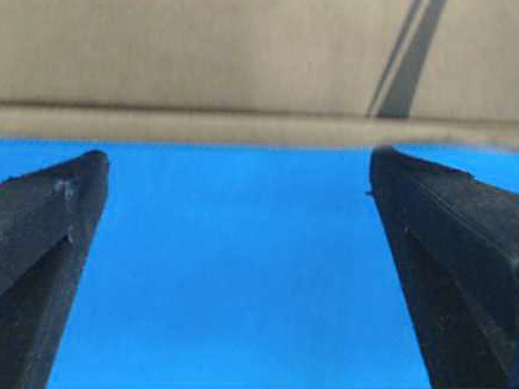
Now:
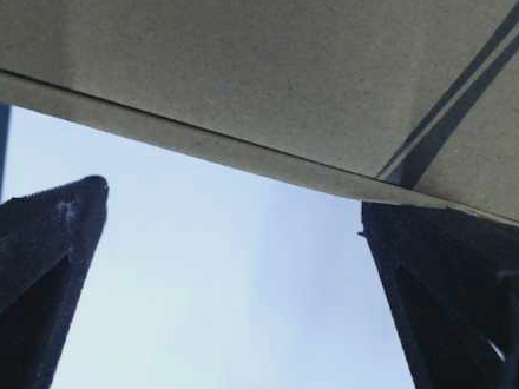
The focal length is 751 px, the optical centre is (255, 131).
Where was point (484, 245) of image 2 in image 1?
on the gripper
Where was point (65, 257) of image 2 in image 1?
on the gripper
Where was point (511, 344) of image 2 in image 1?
on the gripper
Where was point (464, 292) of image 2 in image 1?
on the gripper
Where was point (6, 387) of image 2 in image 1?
on the gripper
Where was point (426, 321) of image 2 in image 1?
on the gripper
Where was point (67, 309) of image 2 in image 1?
on the gripper
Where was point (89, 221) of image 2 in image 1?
on the gripper
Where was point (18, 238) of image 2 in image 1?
on the gripper
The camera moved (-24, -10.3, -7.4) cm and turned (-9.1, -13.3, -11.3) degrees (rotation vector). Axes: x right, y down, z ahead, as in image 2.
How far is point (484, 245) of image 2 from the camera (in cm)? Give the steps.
In image 1: it moves with the camera, so can't triangulate
Depth ≈ 10.5 cm
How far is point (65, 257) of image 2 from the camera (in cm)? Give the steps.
In image 1: it moves with the camera, so can't triangulate
Depth ≈ 14.0 cm
